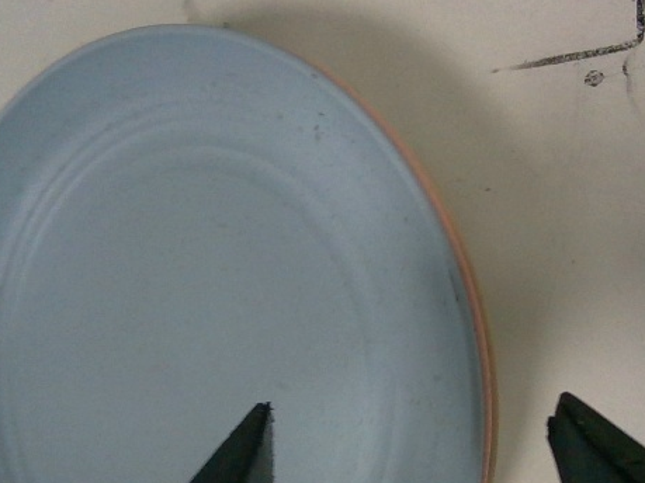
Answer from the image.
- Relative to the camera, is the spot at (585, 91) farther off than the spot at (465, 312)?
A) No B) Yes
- B
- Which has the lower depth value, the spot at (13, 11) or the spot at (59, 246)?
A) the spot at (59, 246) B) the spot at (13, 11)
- A
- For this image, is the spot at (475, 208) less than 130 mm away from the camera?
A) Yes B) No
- B
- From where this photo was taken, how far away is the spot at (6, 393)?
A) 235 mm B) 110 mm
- A
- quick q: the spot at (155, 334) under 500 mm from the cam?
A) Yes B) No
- A
